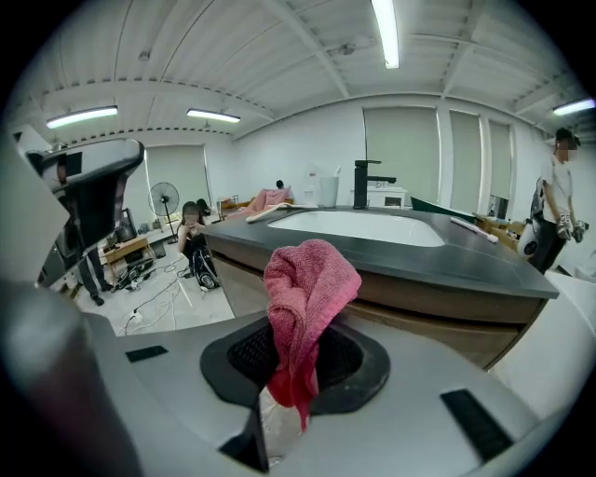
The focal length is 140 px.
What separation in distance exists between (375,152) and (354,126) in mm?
708

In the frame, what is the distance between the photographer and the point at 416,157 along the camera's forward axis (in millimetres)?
1998

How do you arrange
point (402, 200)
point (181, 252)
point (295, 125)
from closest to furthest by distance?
point (181, 252), point (402, 200), point (295, 125)

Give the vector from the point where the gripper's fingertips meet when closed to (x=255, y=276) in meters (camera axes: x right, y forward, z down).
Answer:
(-0.093, 0.202, 0.030)

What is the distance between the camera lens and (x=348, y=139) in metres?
2.479

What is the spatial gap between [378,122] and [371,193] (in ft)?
5.117

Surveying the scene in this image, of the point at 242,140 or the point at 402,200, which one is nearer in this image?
the point at 402,200

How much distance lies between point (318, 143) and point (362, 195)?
307.4cm

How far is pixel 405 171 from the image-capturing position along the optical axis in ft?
7.233

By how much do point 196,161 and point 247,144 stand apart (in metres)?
1.606

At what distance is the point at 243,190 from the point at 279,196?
133.36 inches

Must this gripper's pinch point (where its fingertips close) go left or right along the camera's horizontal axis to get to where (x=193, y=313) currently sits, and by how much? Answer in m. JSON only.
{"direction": "left", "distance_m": 0.862}

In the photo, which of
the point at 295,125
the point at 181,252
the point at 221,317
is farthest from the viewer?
the point at 295,125

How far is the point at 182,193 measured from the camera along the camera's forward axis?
10.641ft

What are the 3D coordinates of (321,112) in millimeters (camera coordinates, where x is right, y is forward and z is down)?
(494, 2480, -2849)

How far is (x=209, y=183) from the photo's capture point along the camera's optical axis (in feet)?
12.273

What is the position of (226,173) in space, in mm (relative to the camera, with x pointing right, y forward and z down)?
(-2365, 4034, -2158)

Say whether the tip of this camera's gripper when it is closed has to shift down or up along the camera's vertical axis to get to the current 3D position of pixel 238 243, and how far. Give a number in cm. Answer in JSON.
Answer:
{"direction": "up", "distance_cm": 4.6}

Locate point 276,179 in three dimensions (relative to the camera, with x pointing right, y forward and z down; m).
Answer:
(-0.638, 3.632, -1.657)

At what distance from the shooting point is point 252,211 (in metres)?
1.817

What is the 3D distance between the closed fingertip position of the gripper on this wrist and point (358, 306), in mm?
143

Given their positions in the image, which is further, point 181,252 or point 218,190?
point 218,190

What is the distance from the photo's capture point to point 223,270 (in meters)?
0.396

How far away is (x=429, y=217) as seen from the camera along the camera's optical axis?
0.367m

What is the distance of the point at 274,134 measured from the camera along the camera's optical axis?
3.184 meters

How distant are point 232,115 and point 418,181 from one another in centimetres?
393.9

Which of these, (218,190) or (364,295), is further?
(218,190)
